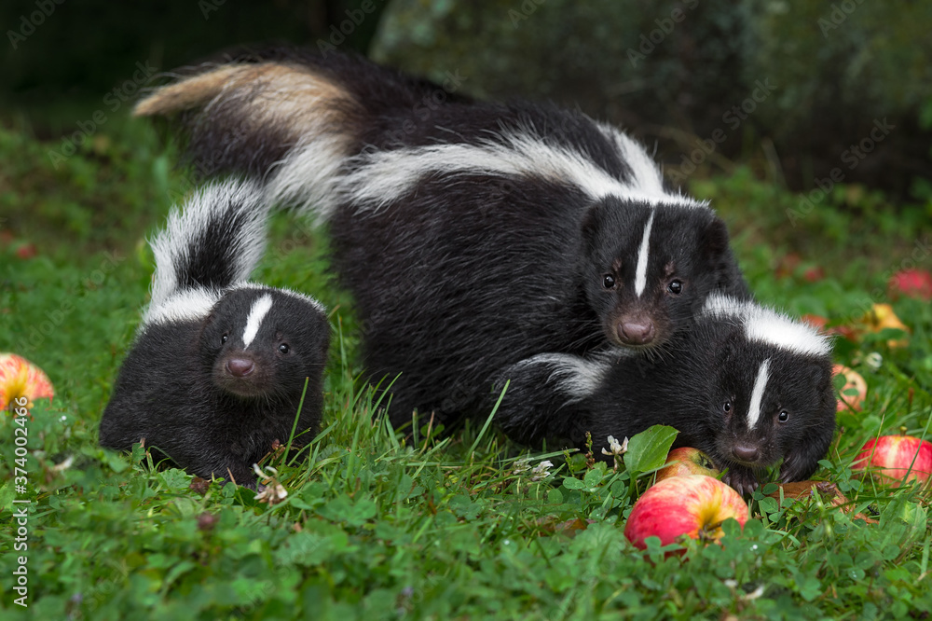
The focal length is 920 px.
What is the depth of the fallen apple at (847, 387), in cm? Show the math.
Endpoints: (839, 363), (839, 411)
True span ≈ 24.3 cm
Span in the image = 411 − 363 = 48 px
Depth = focal length × true span / span in the image = 920 × 24.3 / 48 = 465.8 cm
